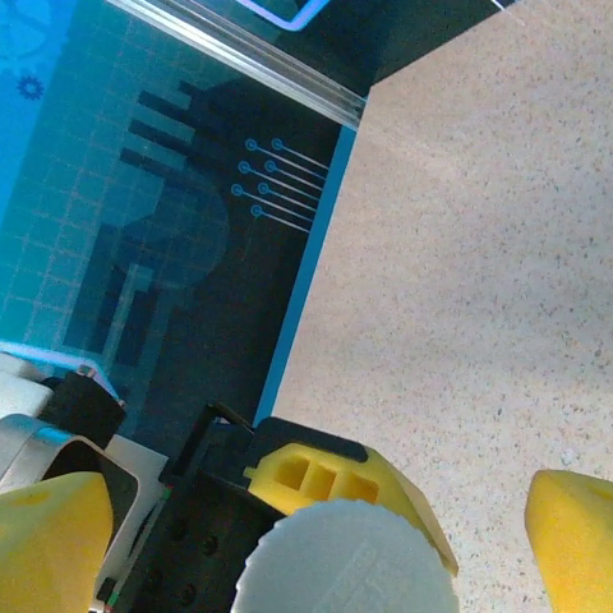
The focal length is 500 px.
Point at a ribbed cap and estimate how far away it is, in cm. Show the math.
Location: (346, 562)
Opposite edges: (249, 556), (438, 556)
Size in the image = 438 - 249 = 189 px
True size ~ 3.4 cm
Depth = focal length * true size / size in the image = 500 * 3.4 / 189 = 9.0 cm
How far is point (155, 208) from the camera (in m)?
0.71
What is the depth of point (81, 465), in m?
0.12
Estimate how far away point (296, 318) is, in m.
0.77
